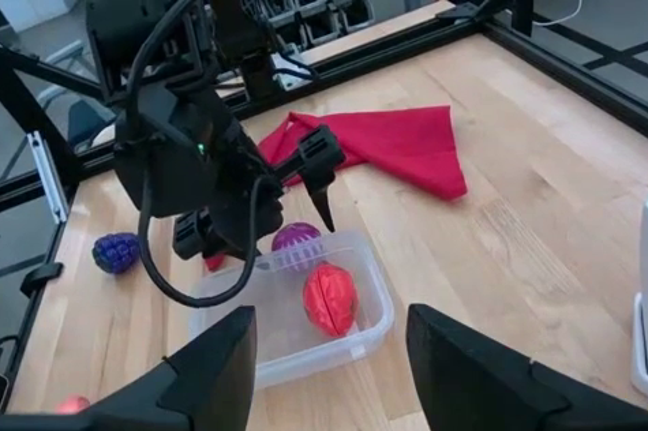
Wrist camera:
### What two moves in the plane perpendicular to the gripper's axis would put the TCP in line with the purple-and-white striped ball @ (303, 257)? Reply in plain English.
In gripper coordinates, pointing the fingers straight at the purple-and-white striped ball @ (303, 257) calls for a shift of 0.3 centimeters right and 10.4 centimeters down.

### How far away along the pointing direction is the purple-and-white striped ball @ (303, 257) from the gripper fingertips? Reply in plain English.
Along the tool axis, the purple-and-white striped ball @ (303, 257) sits beyond the tool tip by 30.0 centimeters.

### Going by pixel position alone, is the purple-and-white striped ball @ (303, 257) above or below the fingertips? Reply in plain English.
In the picture, the purple-and-white striped ball @ (303, 257) is above the fingertips.

